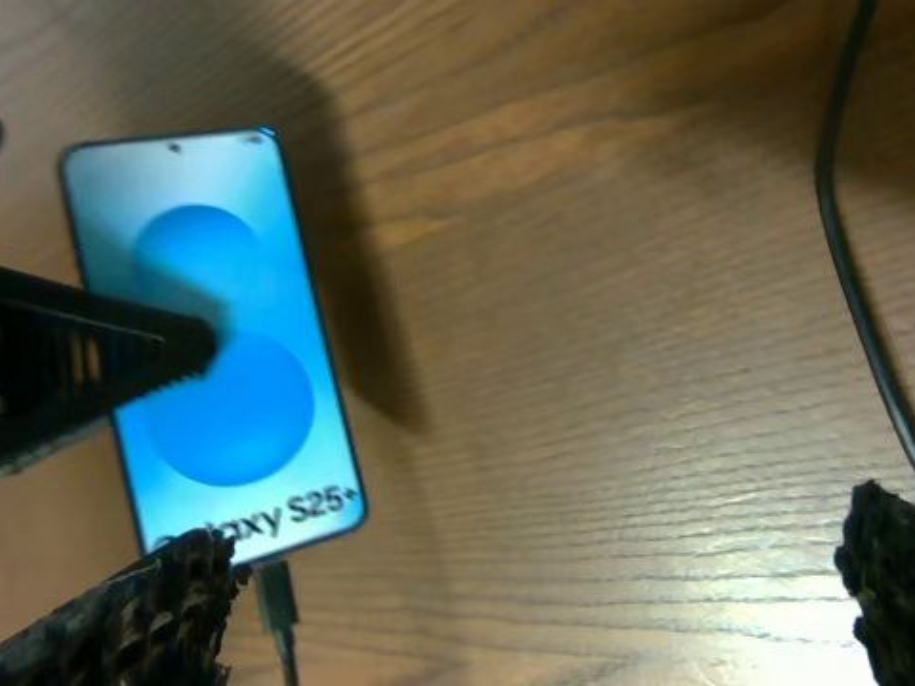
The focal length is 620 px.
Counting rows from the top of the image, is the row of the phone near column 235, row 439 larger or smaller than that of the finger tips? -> smaller
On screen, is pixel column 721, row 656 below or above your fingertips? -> below
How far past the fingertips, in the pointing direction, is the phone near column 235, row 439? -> around 11.1 cm
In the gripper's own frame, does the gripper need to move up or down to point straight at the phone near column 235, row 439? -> down
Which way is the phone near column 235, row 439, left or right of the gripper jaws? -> left
